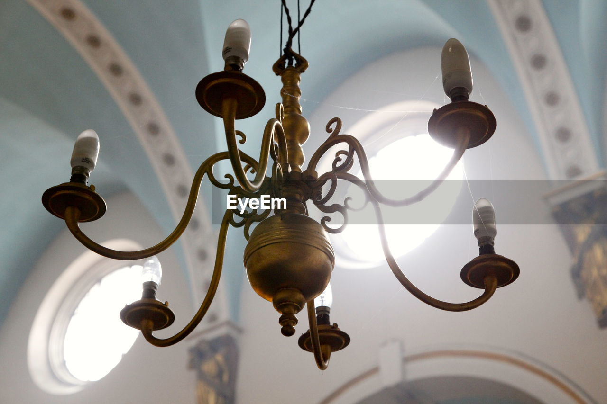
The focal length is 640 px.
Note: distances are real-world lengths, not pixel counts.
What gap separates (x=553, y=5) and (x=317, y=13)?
2.01m

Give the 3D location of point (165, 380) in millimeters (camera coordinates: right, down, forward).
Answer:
(-1227, 1592, 5707)

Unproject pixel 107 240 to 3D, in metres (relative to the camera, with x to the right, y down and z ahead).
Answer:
(-2.24, 0.44, 7.32)

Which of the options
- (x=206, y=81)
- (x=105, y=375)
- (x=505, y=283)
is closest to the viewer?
(x=206, y=81)

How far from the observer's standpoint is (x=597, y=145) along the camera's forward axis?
4234mm

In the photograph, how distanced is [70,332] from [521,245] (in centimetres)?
493

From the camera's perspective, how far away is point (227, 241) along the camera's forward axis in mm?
5715

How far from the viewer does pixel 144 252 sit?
2.12 m

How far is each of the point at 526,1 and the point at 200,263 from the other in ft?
11.2

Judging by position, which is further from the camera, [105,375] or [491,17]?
[105,375]

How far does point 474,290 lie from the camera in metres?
4.39

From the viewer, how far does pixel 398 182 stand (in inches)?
216

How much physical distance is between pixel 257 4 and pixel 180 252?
90.7 inches

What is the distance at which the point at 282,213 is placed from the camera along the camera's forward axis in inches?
79.3

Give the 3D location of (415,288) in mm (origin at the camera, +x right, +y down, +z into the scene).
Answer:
(360, 279, 2064)

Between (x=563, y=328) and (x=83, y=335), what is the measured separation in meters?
4.97

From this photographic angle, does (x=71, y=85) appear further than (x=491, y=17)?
Yes

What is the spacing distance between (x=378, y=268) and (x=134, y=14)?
2.95m

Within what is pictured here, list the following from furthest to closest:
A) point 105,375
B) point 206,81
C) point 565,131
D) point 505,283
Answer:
point 105,375
point 565,131
point 505,283
point 206,81

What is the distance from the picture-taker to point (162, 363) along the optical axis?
5.84m

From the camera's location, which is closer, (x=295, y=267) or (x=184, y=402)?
(x=295, y=267)

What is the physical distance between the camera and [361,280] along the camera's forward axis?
5.10 metres

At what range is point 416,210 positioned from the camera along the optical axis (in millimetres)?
5285
